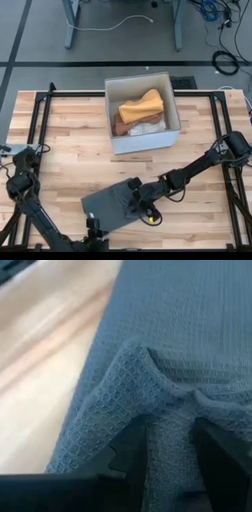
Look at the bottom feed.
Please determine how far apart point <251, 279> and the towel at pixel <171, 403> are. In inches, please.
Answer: 4.5in.
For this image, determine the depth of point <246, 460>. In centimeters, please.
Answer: 6.3cm.
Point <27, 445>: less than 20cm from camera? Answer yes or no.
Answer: Yes.
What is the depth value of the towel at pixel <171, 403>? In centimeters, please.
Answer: 10.9cm.
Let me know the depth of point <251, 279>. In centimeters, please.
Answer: 15.0cm.
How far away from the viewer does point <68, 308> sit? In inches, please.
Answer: 6.5in.
